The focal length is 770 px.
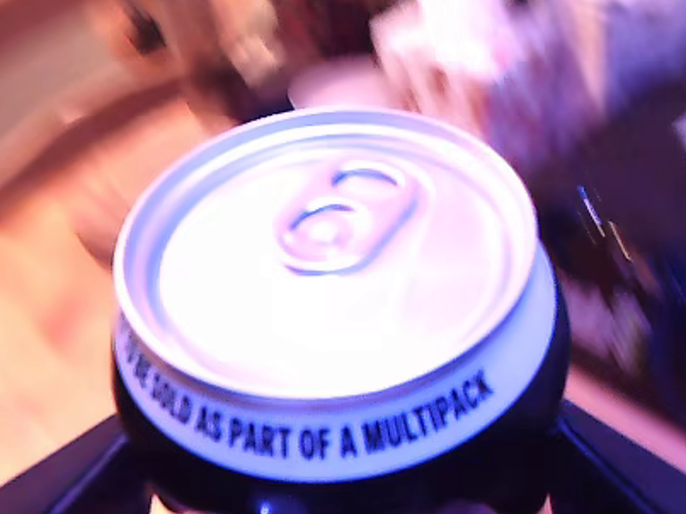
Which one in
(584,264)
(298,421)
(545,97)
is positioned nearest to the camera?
(298,421)

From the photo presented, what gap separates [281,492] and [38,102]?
189.1 centimetres

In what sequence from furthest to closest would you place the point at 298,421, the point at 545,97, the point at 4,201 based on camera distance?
the point at 4,201, the point at 545,97, the point at 298,421

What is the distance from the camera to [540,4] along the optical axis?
635 mm

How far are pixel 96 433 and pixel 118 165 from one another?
604 millimetres

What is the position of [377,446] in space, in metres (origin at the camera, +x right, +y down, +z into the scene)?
(0.003, 0.019, 0.079)

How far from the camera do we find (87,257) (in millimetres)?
671

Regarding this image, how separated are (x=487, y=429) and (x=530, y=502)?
0.02 m

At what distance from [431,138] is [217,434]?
0.167 ft

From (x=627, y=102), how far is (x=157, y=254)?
0.50 meters

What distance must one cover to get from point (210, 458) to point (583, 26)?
23.09 inches

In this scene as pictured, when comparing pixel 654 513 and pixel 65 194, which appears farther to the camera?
pixel 65 194

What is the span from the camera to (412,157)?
10.6cm

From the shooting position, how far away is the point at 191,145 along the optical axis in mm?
700

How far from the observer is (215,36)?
81.6 centimetres

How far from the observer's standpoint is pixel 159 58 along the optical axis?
901 mm

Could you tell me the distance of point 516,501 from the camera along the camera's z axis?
0.308ft

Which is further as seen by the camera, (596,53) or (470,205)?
(596,53)

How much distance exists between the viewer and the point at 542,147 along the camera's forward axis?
683 millimetres

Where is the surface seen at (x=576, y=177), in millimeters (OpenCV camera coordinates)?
(143, -49, 475)

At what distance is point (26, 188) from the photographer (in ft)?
2.50

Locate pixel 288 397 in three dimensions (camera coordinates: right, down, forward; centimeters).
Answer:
(-0.6, 1.4, 7.8)

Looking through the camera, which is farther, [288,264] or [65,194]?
[65,194]
